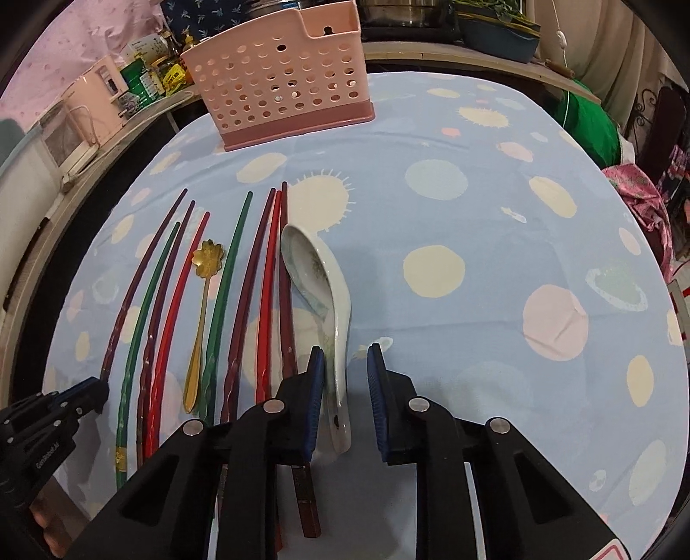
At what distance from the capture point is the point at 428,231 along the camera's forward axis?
0.158 m

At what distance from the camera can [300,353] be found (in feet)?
0.439

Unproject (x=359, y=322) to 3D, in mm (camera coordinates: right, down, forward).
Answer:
(6, 17, 138)

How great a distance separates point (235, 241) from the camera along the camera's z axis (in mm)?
182

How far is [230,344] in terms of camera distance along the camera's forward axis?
142 millimetres

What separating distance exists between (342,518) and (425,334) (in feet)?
0.327

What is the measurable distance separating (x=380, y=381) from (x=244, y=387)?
0.081 meters

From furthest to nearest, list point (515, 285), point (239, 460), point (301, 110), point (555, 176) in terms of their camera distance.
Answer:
1. point (301, 110)
2. point (555, 176)
3. point (515, 285)
4. point (239, 460)

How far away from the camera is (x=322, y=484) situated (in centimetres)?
9.9

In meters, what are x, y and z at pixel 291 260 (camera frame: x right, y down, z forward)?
(-0.031, -0.016, 0.148)

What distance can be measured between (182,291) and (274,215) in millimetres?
89

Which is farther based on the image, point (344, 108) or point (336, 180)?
point (344, 108)

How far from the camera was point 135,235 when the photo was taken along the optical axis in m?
0.224

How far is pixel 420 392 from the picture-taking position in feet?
0.375

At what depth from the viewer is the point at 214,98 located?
0.210 metres

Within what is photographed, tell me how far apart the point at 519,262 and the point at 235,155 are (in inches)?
11.48

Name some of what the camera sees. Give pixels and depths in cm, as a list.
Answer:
- ceramic spoon (321, 297): 13.8 cm
- pink basket (280, 73): 19.3 cm

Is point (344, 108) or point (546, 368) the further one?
point (344, 108)
